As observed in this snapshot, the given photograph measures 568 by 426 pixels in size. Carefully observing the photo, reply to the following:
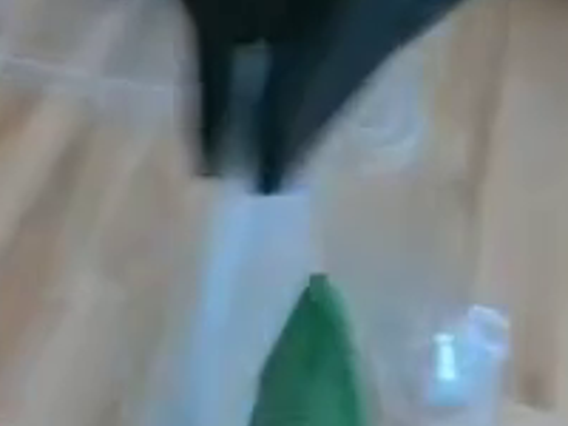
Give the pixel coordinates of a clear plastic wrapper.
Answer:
[217, 390]

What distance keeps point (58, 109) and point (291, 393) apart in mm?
203

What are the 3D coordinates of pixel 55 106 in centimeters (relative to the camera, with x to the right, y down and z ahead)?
(-11.8, -5.6, 47.5)

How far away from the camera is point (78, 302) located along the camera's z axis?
15.86 inches

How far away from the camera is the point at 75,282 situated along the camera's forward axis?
1.343ft

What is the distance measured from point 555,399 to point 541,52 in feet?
0.80

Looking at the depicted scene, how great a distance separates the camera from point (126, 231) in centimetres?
43.6

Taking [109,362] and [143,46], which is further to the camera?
[143,46]

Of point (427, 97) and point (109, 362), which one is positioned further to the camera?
point (427, 97)

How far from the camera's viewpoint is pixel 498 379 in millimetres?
445

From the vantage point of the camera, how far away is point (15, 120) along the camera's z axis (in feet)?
1.51

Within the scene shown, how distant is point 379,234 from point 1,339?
0.20m

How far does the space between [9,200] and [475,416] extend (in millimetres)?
232

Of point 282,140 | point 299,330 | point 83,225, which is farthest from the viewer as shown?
point 83,225

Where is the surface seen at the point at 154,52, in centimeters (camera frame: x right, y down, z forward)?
(-7.3, -8.9, 52.1)

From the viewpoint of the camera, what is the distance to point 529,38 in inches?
24.45

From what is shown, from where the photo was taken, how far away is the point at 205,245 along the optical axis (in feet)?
1.46

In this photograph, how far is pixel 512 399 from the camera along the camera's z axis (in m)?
0.44
